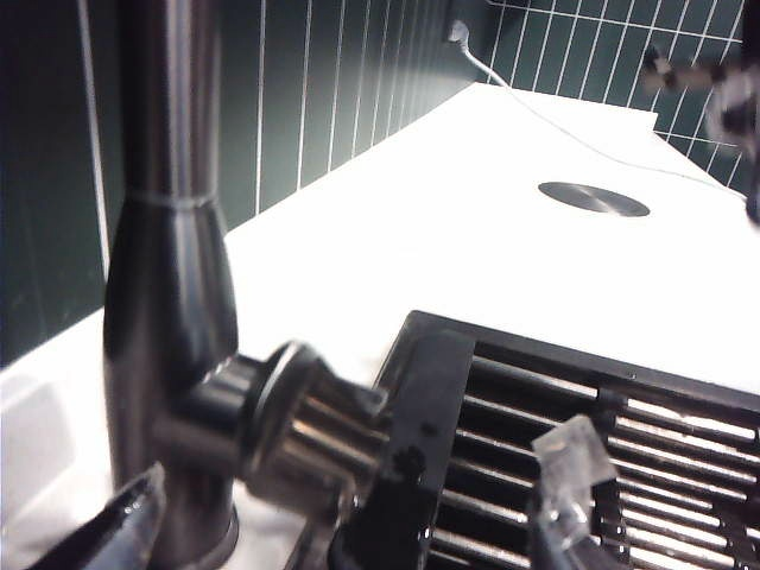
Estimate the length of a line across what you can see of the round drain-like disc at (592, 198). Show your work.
Actual size ≈ 16.3 cm
Edge pixels: (540, 188), (648, 209)
Apparent size = √((648 - 540)² + (209 - 188)²) = 110 px
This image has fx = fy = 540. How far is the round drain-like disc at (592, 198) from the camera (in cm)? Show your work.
Distance from the camera = focal length · actual size / apparent size = 540 · 16.3 / 110 = 80.0 cm
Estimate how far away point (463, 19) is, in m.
1.130
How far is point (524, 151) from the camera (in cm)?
112.0
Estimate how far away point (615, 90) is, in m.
1.767
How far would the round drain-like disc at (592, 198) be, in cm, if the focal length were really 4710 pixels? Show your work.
Distance from the camera = focal length · actual size / apparent size = 4710 · 16.3 / 110 = 697.9 cm
